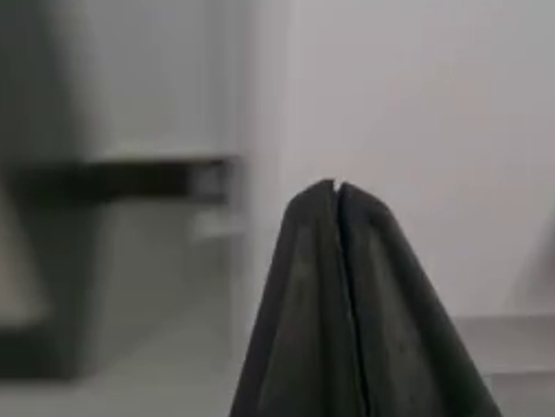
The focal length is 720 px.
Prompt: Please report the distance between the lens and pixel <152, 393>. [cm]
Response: About 69.5 centimetres.

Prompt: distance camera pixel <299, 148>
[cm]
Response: Around 42.5 centimetres.

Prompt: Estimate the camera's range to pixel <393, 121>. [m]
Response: That's 0.413 metres.

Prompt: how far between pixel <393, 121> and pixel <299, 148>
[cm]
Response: Approximately 5.7 centimetres.

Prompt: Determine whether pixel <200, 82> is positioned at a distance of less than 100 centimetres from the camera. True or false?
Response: true

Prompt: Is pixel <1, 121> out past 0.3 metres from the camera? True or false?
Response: true

